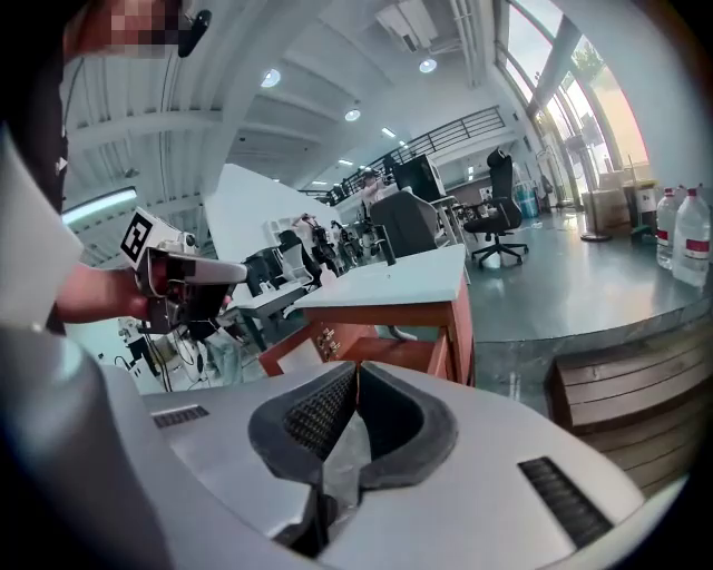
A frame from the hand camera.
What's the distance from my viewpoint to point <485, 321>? Close to 79.4 cm.
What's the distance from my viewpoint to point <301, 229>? Close to 418.1 cm.
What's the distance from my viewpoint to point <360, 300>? Close to 46.0 cm.
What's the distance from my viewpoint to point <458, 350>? Close to 33.6 cm.
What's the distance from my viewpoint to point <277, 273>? Close to 256.1 cm.
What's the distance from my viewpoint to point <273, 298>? Close to 114.1 cm.
